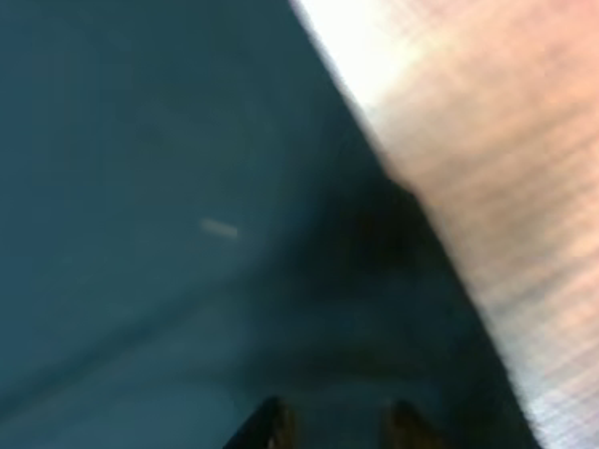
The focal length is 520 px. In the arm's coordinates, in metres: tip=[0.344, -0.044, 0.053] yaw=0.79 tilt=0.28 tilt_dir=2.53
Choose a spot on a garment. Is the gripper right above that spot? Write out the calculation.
Garment: at (135, 252)
Going straight down, the gripper lands at: (345, 325)
Gap right in the image: about -0.061 m
Gap up in the image: about 0.021 m
Image right, in the arm's axes = (cos(yaw), sin(yaw)) = (cos(0.79), sin(0.79)) = (0.704, 0.710)
Image up, in the arm's axes = (-sin(yaw), cos(yaw)) = (-0.710, 0.704)
Move = gap right * image right + gap up * image up = -0.061 * (0.704, 0.710) + 0.021 * (-0.710, 0.704) = (-0.058, -0.029) m
Target = tip + move = (0.344, -0.044) + (-0.058, -0.029) = (0.286, -0.073) m
Length of the move = sqrt((-0.058)^2 + (-0.029)^2) = 0.065 m
Lined up (within 0.02 m)? 0.065 >= 0.02, so no
